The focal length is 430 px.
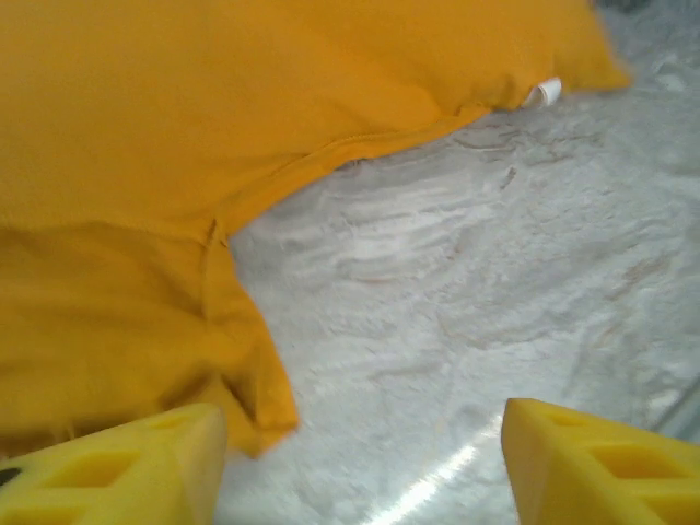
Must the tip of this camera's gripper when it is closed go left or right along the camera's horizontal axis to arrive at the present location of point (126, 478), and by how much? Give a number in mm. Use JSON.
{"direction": "left", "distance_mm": 35}

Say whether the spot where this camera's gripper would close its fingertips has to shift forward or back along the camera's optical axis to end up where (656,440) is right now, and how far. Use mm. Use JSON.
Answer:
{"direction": "back", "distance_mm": 23}

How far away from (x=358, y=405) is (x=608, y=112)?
0.333 metres

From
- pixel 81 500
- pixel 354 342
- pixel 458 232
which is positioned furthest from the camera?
pixel 458 232

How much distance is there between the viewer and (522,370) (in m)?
0.274

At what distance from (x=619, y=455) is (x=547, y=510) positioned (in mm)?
15

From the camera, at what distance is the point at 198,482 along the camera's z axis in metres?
0.080

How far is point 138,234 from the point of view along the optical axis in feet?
0.695

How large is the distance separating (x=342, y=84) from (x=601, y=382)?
0.257m

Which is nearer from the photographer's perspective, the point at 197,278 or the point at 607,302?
the point at 197,278

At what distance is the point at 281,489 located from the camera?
0.713 feet

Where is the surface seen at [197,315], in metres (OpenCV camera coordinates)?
(-0.080, 0.027, 0.218)

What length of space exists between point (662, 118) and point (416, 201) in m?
0.275

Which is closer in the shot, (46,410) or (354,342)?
(46,410)

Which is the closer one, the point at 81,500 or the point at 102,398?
the point at 81,500

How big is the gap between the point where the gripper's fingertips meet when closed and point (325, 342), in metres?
0.154

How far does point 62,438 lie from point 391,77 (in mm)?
262

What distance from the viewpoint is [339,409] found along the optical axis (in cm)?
23.7

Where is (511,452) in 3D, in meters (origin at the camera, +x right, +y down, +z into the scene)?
(0.033, 0.039, 0.089)

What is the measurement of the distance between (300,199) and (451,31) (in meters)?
0.146

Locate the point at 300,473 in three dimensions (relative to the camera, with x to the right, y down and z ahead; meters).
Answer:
(-0.029, 0.109, 0.222)

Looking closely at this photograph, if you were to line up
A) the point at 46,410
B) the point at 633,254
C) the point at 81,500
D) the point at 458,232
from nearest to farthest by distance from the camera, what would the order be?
1. the point at 81,500
2. the point at 46,410
3. the point at 458,232
4. the point at 633,254

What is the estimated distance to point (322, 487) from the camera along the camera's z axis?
223mm

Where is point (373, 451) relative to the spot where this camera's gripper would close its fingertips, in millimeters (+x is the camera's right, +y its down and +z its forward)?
(9, 68, 142)

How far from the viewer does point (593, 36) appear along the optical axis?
0.335 meters

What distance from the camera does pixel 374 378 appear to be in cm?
24.7

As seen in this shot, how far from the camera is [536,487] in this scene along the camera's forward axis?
0.077 meters
